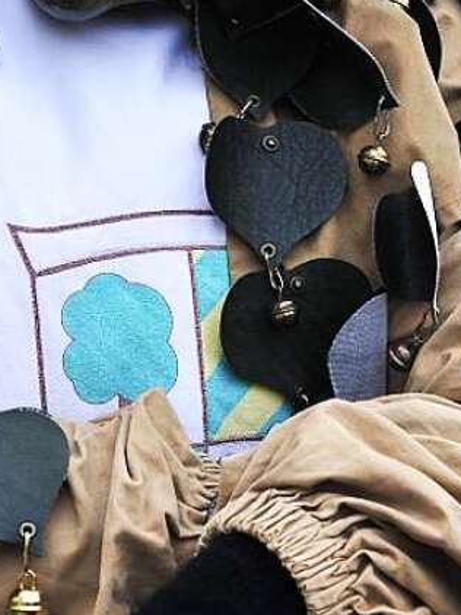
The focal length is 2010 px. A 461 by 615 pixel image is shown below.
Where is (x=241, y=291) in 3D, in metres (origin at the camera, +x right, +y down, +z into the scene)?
(0.01, -0.01, 1.80)

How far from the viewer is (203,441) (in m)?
1.80

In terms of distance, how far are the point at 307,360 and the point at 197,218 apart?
16 centimetres

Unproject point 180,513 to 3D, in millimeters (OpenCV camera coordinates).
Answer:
(-40, 163, 1611)

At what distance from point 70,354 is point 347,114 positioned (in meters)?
0.35

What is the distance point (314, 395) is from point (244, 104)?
27 cm

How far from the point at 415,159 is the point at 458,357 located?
0.22 m

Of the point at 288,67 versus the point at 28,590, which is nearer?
the point at 28,590

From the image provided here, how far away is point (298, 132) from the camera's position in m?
1.85

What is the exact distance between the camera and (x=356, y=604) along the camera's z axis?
4.90 feet

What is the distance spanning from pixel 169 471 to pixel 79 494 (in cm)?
8

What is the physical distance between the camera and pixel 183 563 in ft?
5.23

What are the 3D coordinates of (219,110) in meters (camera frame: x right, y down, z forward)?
(-0.01, -0.18, 1.85)

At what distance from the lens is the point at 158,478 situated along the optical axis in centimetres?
163

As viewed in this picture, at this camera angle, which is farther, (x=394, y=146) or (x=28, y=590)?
(x=394, y=146)

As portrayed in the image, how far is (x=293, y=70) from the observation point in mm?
1862

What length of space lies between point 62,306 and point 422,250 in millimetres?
333

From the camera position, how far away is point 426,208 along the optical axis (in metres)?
1.82

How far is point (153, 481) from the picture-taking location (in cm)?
162

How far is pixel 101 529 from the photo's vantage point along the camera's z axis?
5.29 feet
